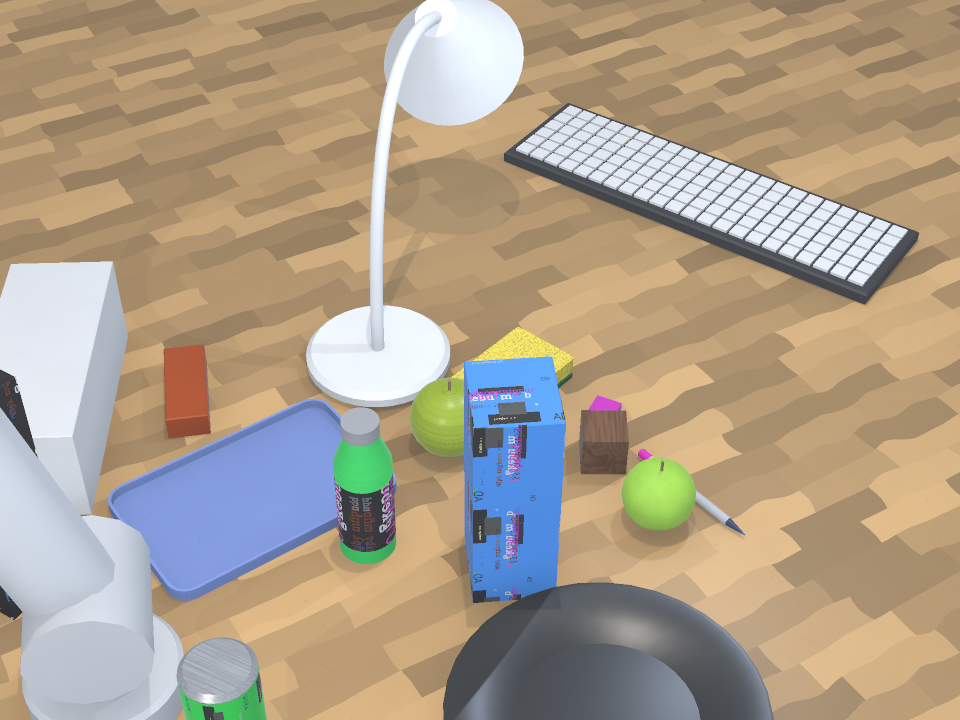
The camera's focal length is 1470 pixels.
lens-to-point <838, 236> distance (meters): 1.51
straight-line distance the tray located at <236, 500> to the box located at <65, 364> (meters): 0.18
farthest of the keyboard located at <716, 201> and the block located at <603, 442>: keyboard
the tray located at <236, 500> depth value (meters): 1.25
distance camera to point <179, 643> (meters): 1.10
